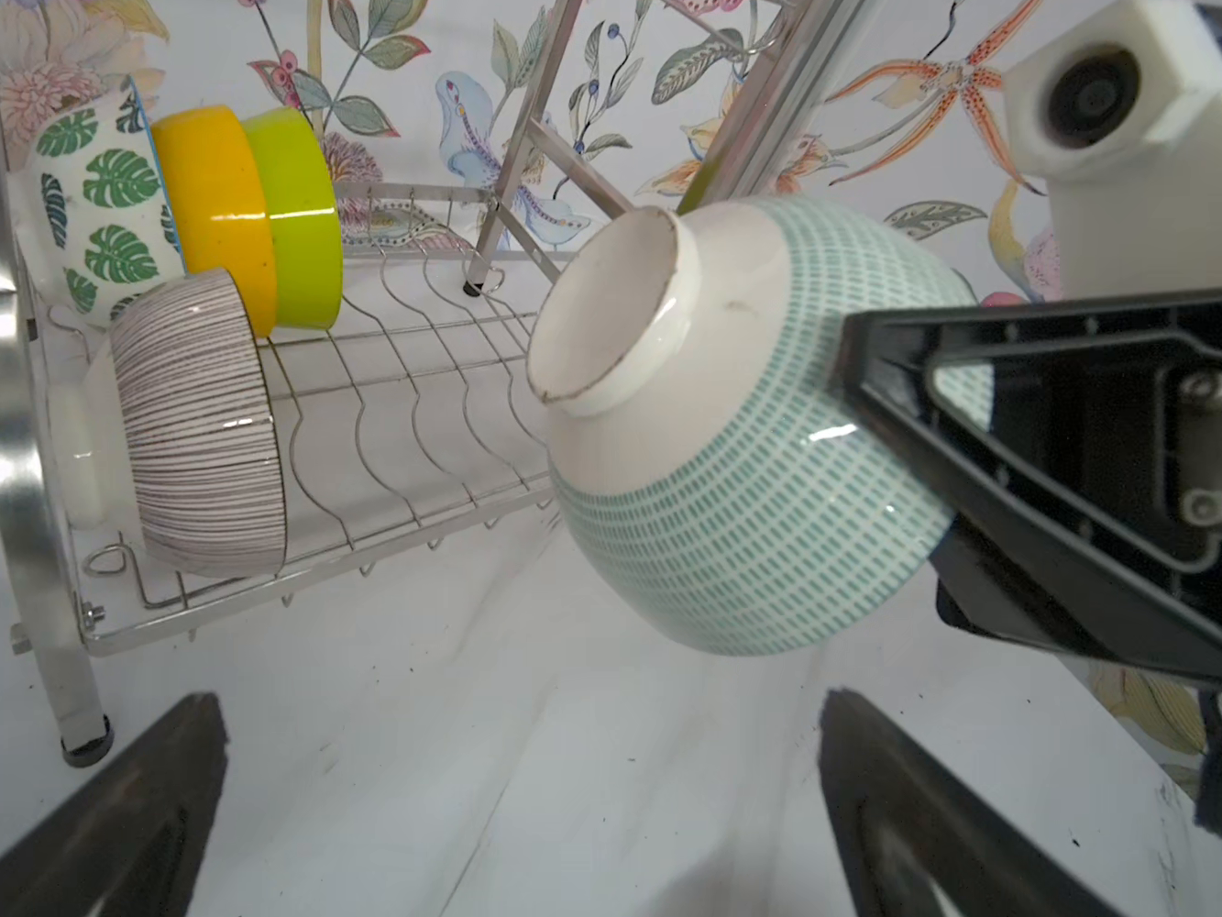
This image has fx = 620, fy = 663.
- With pixel x increasing to the right, is the image centre's x minus the leaf-print bowl at <94, 225>'s x-coordinate negative or positive?
- positive
- Is the lime green bowl at <284, 140> lost if only the right half of the frame is kept?
- yes
- If only the right half of the picture were kept, would the lime green bowl at <284, 140> be cropped out?
- yes
